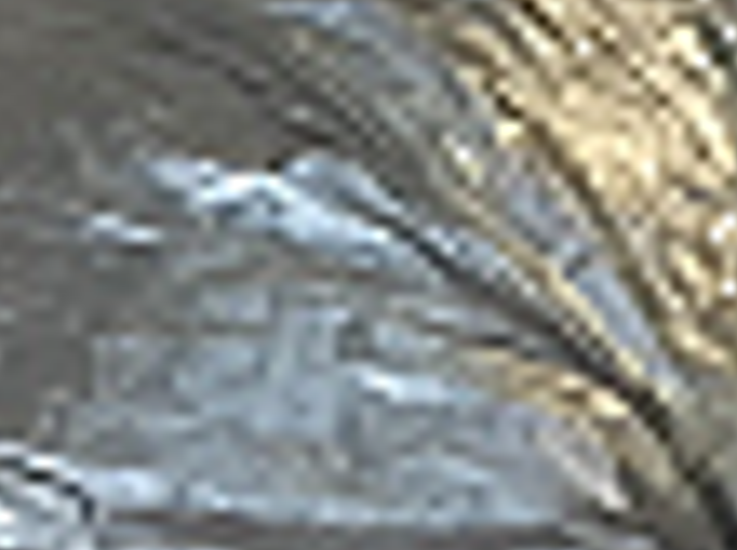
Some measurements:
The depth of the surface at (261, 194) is 13 centimeters.
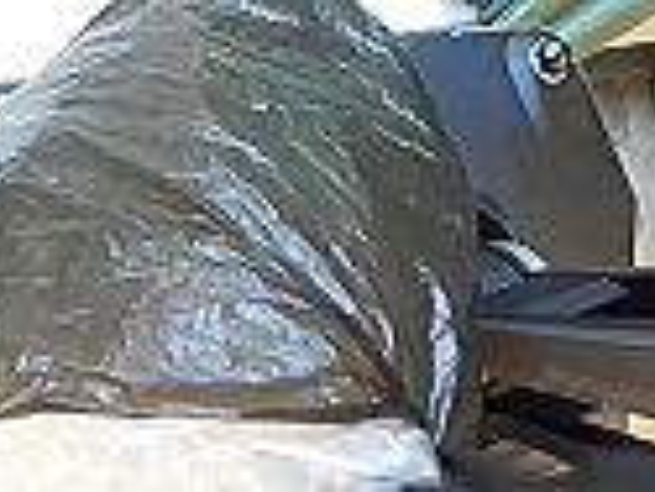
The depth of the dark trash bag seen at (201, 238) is 13 centimeters.
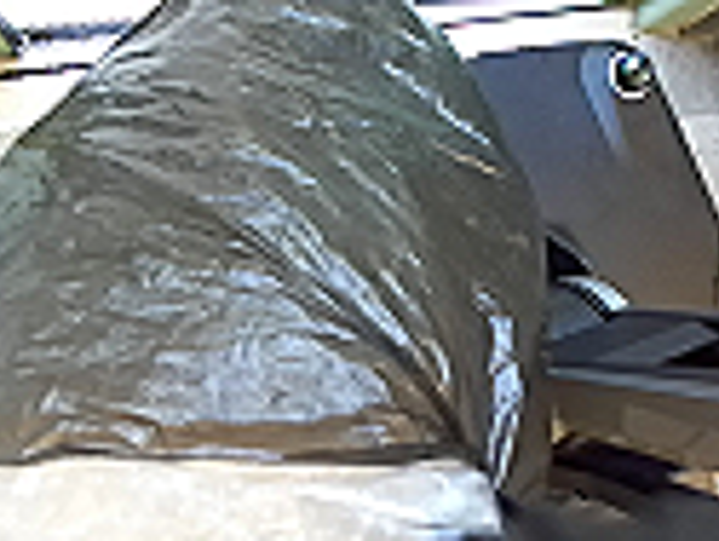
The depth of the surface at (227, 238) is 14 centimeters.
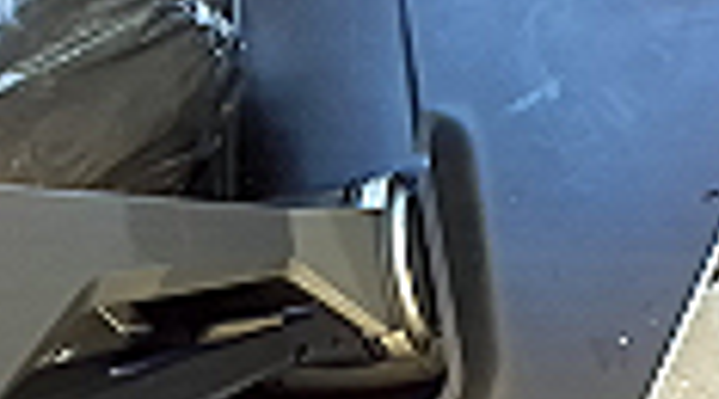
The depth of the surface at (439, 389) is 35 centimeters.
